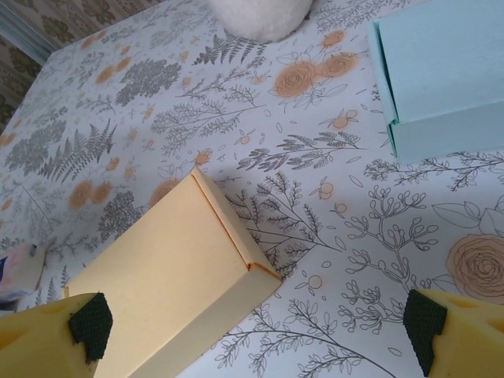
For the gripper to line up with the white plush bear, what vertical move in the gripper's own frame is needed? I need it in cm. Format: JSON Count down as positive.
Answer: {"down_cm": -9.5}
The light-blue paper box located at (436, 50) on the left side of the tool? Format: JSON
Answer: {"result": false}
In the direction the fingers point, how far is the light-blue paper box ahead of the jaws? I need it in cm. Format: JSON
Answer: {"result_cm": 14.1}
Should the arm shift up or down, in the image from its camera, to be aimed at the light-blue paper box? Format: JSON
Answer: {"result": "up"}
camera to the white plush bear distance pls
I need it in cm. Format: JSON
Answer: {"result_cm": 29.8}
